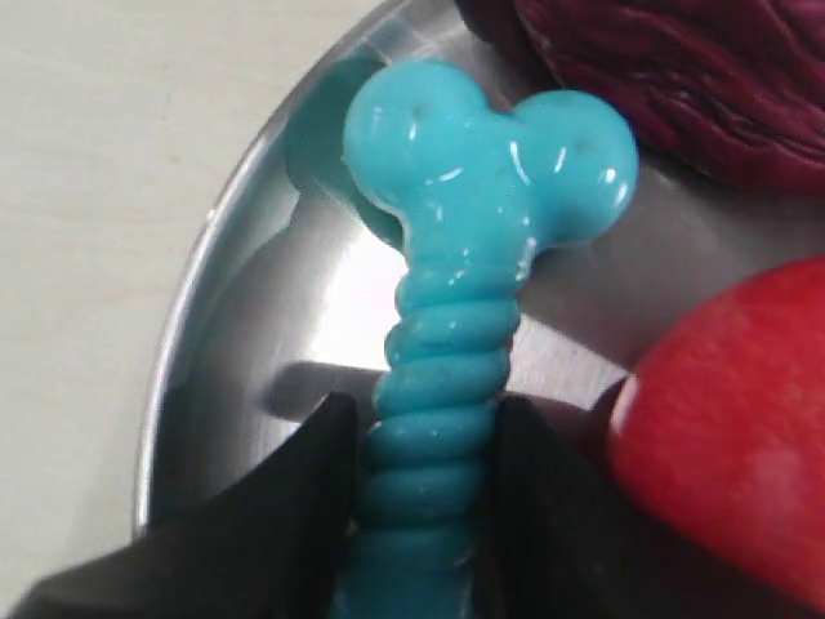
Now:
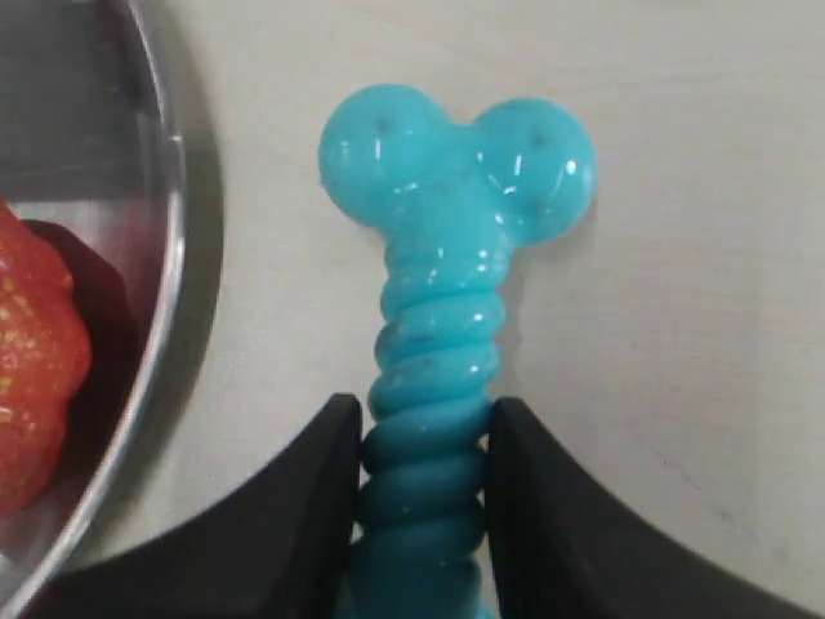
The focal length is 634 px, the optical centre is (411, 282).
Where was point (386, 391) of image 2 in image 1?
moved
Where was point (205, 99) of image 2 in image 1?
out of view
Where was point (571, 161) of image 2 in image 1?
moved
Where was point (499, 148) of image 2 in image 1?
moved
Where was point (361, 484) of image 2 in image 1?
moved
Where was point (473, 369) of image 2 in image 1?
moved
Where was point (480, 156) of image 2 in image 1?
moved
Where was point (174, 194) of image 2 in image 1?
out of view
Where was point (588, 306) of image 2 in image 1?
out of view
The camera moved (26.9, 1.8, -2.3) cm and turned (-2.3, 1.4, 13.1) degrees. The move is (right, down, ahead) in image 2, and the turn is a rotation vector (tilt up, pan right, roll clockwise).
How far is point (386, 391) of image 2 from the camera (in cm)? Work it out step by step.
Same point in image 1: it moved, so can't triangulate
Depth by eye ≈ 11.3 cm
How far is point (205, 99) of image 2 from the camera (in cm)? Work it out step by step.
Same point in image 1: out of view, so can't triangulate
Depth by eye ≈ 15.9 cm
